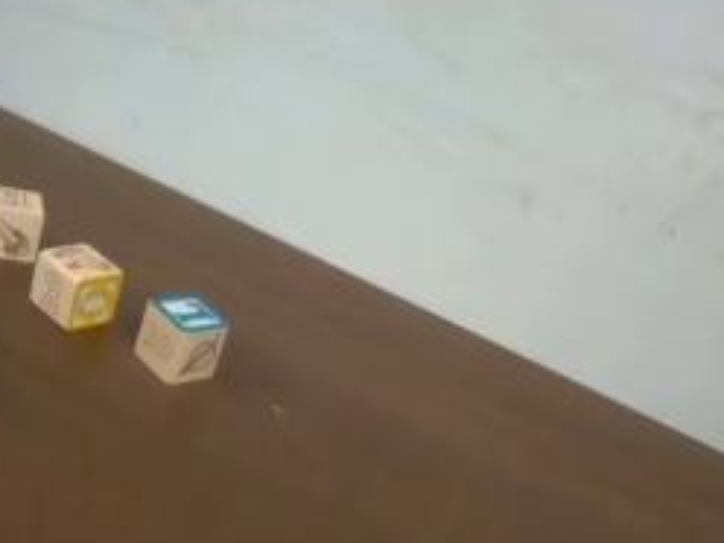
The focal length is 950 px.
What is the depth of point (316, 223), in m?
0.65
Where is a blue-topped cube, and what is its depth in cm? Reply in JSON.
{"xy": [176, 337], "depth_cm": 45.0}
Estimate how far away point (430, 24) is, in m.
0.57
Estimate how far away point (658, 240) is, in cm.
57.6
